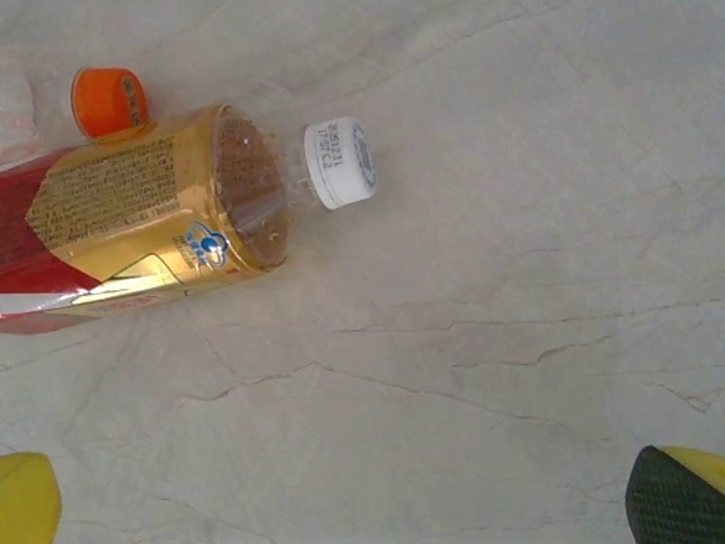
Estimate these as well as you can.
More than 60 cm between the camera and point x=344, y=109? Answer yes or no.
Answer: no
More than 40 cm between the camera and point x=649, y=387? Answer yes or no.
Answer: no
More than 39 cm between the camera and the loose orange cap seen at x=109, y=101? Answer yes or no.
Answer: no
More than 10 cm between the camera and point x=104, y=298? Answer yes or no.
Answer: yes
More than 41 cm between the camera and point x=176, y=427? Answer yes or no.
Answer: no
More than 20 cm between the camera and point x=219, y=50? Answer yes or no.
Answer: yes
